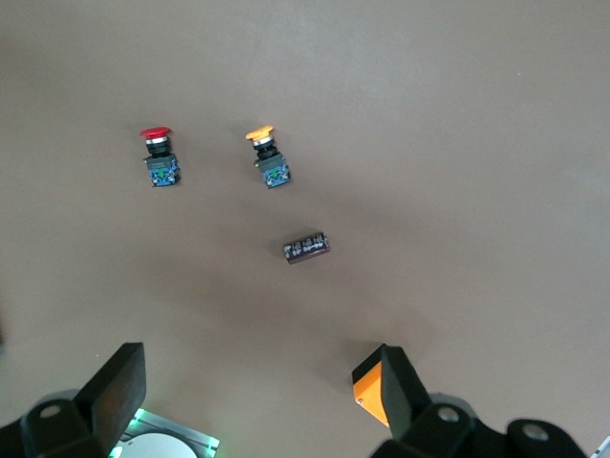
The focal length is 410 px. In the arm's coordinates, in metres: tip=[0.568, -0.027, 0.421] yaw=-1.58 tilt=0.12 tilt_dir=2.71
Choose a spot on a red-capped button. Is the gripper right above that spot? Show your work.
Red-capped button: at (159, 155)
Going straight down, the gripper lands at: (297, 185)
Error right in the image ~ -0.186 m
Error up in the image ~ 0.044 m
Image right, in the arm's axes = (cos(yaw), sin(yaw)) = (cos(-1.58), sin(-1.58)) = (-0.009, -1.000)
Image up, in the arm's axes = (-sin(yaw), cos(yaw)) = (1.000, -0.009)
Move = error right * image right + error up * image up = -0.186 * (-0.009, -1.000) + 0.044 * (1.000, -0.009) = (0.046, 0.186) m
New position = tip + move = (0.568, -0.027) + (0.046, 0.186) = (0.614, 0.159) m
Length of the move = sqrt(0.046**2 + 0.186**2) = 0.192 m
Lined up (within 0.02 m)? 0.192 >= 0.02, so no
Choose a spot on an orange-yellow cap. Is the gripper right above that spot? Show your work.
Orange-yellow cap: at (260, 134)
Going straight down, the gripper lands at: (297, 185)
Error right in the image ~ -0.047 m
Error up in the image ~ 0.073 m
Image right, in the arm's axes = (cos(yaw), sin(yaw)) = (cos(-1.58), sin(-1.58)) = (-0.009, -1.000)
Image up, in the arm's axes = (-sin(yaw), cos(yaw)) = (1.000, -0.009)
Move = error right * image right + error up * image up = -0.047 * (-0.009, -1.000) + 0.073 * (1.000, -0.009) = (0.073, 0.046) m
New position = tip + move = (0.568, -0.027) + (0.073, 0.046) = (0.641, 0.019) m
Length of the move = sqrt(0.073**2 + 0.046**2) = 0.086 m
Lined up (within 0.02 m)? 0.086 >= 0.02, so no
